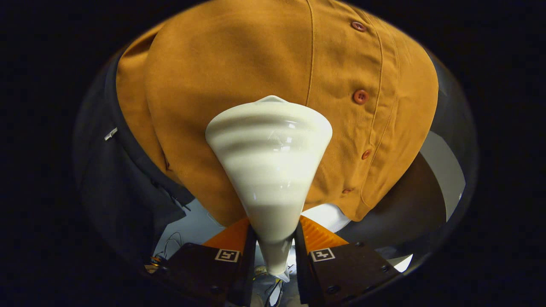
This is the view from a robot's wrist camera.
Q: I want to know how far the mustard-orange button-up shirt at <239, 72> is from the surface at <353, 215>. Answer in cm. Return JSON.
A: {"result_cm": 31.9}
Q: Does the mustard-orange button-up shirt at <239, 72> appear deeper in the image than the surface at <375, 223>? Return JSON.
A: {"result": false}
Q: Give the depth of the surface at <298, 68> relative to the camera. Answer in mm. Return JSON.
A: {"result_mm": 77}
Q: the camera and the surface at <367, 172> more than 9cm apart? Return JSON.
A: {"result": true}
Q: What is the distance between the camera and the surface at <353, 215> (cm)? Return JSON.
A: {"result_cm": 23.6}
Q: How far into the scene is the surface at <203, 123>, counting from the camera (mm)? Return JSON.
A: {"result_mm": 98}
